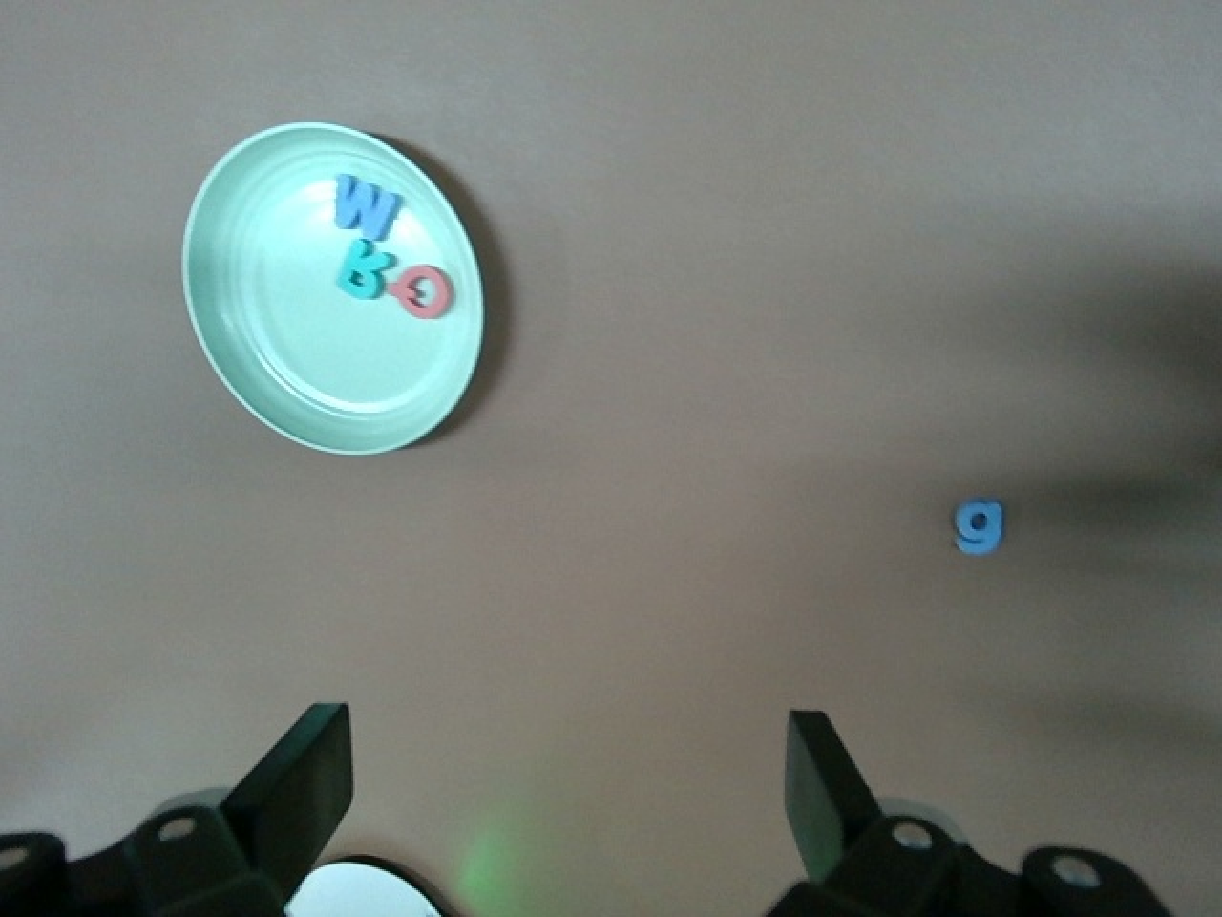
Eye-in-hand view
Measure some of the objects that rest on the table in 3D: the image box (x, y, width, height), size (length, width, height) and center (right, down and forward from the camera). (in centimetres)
mint green plate: [183, 122, 300, 333], [19.5, 18.8, 2.3], [-17.4, -10.1, 46.6] cm

